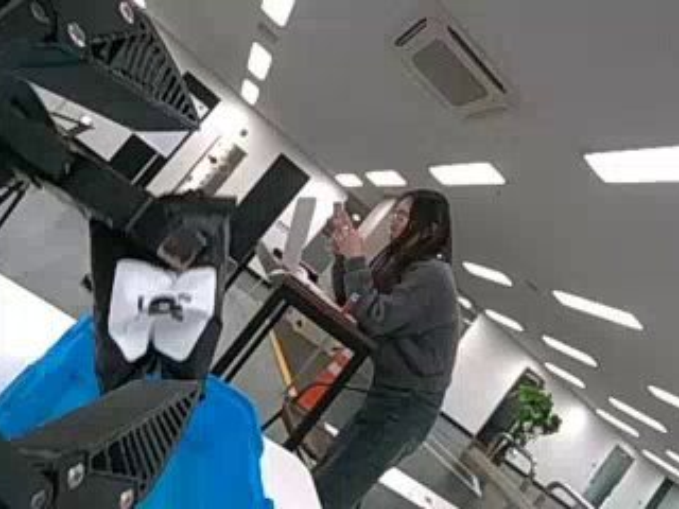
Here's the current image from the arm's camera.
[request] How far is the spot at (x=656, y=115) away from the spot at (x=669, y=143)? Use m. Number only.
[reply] 0.20
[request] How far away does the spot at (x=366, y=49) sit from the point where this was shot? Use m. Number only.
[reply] 3.71
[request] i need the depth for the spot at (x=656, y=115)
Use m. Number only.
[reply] 2.30
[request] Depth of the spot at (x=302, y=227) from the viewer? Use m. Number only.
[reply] 1.59
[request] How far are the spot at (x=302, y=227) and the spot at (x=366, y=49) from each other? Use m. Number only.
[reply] 2.66
